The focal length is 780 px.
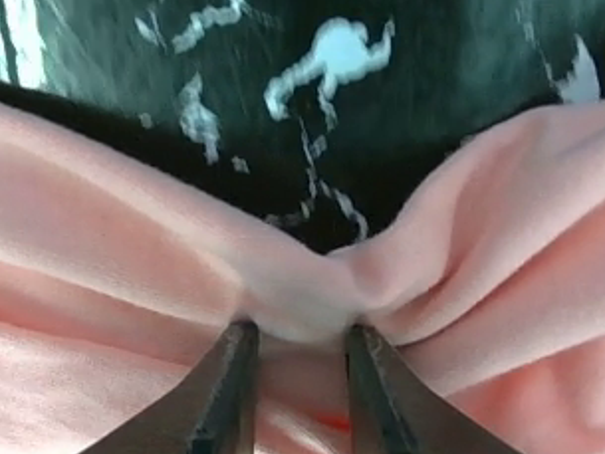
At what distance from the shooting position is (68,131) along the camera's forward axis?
0.131 metres

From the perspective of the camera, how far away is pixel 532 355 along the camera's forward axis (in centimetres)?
13.5

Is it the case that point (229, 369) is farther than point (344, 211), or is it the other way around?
point (344, 211)

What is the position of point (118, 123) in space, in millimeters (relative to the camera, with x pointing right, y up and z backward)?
(-31, 18, -133)

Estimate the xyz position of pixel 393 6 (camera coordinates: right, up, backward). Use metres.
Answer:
(0.015, 0.035, -0.125)

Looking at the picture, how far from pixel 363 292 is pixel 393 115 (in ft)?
0.101

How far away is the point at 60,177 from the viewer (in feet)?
0.430

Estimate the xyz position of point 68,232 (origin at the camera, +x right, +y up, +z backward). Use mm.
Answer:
(-40, -1, -133)

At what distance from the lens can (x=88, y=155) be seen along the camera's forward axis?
0.130 metres

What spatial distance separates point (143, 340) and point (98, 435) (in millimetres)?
21

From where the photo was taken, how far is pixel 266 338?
0.474ft

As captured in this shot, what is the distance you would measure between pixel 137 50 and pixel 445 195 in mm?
56

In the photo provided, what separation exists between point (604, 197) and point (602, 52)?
24 mm

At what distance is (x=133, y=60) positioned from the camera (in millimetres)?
128

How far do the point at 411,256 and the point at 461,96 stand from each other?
0.093 feet

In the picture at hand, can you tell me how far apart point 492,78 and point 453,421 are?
0.201 ft

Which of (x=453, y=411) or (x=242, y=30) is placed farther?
(x=242, y=30)

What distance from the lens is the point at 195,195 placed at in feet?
0.435

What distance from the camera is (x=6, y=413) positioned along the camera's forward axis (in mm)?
145

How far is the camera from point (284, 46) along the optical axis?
0.127 m
